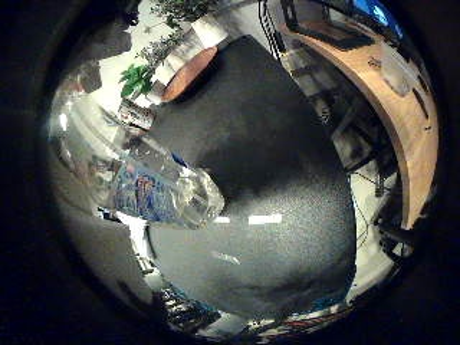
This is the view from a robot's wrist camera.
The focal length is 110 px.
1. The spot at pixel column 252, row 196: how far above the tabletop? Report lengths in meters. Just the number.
0.000
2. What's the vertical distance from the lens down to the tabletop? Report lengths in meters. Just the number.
0.134
